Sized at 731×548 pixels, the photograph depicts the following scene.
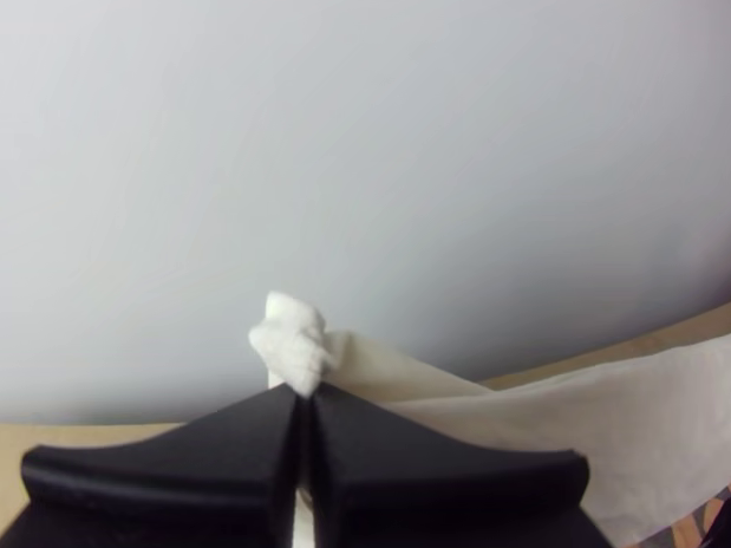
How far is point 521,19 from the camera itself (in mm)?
300

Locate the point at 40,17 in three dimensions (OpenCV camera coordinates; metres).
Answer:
(-0.266, -0.230, 0.212)

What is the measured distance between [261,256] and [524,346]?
30.0cm

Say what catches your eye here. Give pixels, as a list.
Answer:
- t-shirt (613, 413)

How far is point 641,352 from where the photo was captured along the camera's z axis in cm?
28.6

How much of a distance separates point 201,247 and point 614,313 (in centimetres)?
47.9

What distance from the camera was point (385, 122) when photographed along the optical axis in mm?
315

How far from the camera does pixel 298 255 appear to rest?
0.34 metres

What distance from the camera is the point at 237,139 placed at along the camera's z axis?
0.30 metres

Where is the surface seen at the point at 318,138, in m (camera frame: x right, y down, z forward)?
(-0.035, -0.108, 0.310)

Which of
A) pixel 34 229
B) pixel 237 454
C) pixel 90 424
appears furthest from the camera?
pixel 90 424

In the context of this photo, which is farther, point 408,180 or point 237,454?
point 408,180

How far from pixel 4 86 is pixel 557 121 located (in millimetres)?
515

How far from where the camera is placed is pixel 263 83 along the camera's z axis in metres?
0.28

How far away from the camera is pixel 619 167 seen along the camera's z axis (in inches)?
14.78

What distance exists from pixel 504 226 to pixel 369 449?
13.78 inches

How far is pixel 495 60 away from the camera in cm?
31.2
